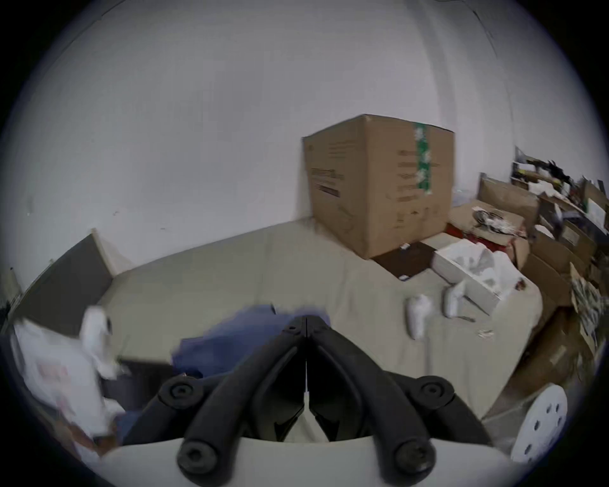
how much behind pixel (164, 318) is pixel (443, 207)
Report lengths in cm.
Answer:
19.9 centimeters.
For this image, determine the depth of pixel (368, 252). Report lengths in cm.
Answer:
61.4 centimeters.
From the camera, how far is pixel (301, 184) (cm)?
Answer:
103.3 centimeters.
